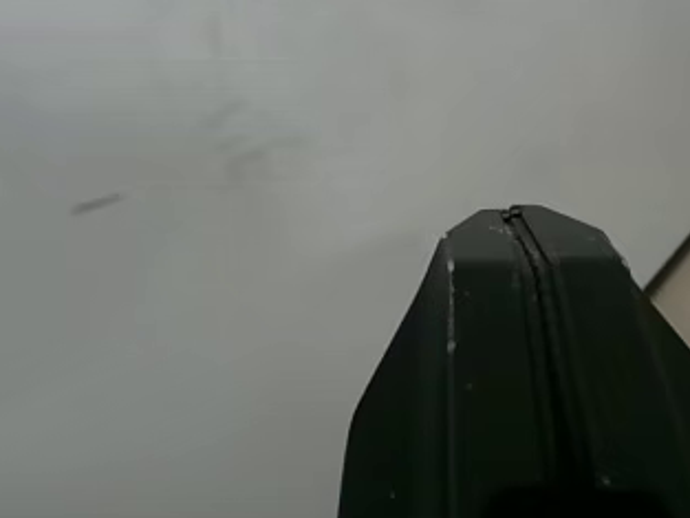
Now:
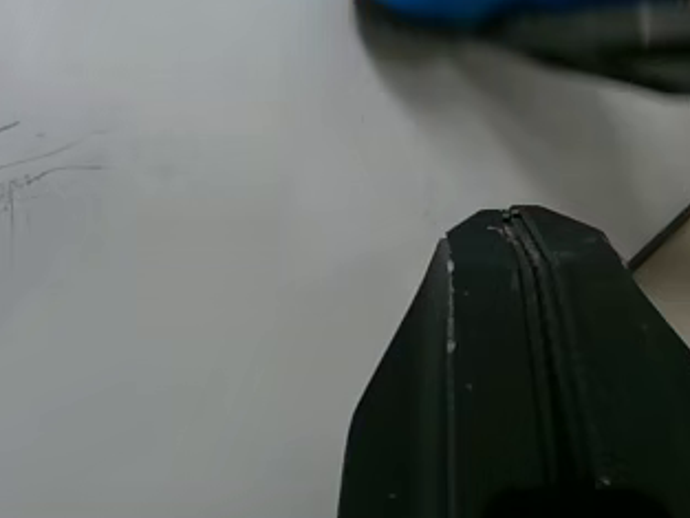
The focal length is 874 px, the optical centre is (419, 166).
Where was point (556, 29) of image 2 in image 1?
moved
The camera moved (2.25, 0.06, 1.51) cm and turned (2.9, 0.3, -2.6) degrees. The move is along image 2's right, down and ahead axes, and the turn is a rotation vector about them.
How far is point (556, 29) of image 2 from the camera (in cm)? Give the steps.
Same point in image 1: it moved, so can't triangulate
Estimated depth ≈ 16.6 cm
